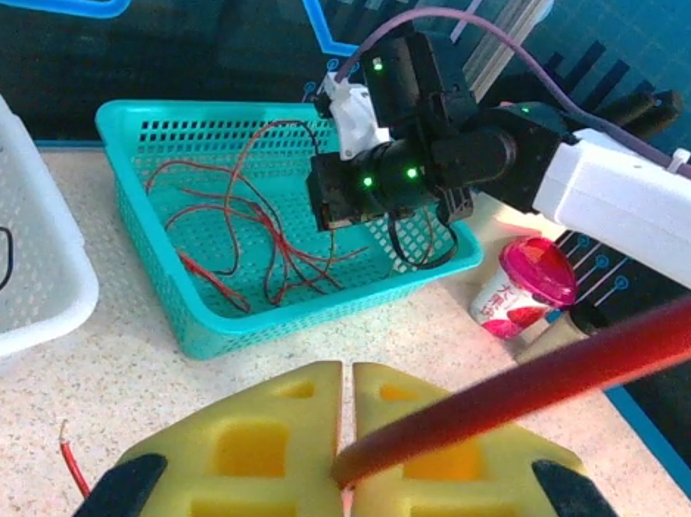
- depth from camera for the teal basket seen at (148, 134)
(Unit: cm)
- About 55.9cm.
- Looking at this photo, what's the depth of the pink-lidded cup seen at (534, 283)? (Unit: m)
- About 0.628m.
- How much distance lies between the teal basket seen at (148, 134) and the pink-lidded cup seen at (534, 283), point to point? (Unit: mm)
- About 436mm.
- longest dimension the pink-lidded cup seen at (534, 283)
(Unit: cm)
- About 13.0cm.
